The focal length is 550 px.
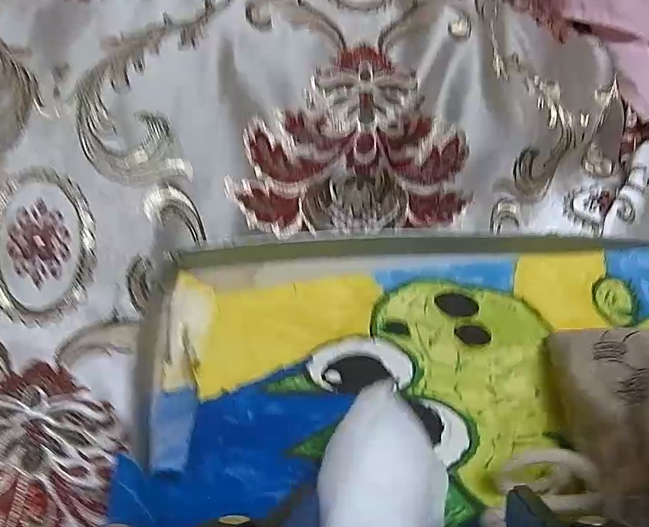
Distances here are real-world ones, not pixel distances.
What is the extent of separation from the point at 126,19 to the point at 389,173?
210mm

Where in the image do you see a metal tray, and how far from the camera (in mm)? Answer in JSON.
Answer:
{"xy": [422, 244], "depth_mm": 312}

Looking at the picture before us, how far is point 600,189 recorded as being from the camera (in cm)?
38.8

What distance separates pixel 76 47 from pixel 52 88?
37mm

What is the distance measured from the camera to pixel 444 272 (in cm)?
31.2

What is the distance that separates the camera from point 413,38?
367 mm

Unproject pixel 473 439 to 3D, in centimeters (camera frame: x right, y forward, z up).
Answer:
(6.4, 22.3, -7.6)

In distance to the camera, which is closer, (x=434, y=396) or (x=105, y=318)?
(x=434, y=396)

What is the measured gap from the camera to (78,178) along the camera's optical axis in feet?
0.916

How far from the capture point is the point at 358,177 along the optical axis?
1.156ft

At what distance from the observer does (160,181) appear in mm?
298

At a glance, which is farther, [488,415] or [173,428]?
[488,415]

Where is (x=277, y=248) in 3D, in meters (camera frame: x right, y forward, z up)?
(-0.025, 0.298, 0.008)

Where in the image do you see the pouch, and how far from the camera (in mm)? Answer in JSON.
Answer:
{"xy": [617, 404], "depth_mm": 198}

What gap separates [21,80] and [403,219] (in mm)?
269

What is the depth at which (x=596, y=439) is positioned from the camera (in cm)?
20.0

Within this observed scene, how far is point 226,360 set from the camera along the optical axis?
0.258 metres

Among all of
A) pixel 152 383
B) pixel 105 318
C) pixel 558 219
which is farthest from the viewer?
pixel 558 219

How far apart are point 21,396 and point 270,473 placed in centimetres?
11.3
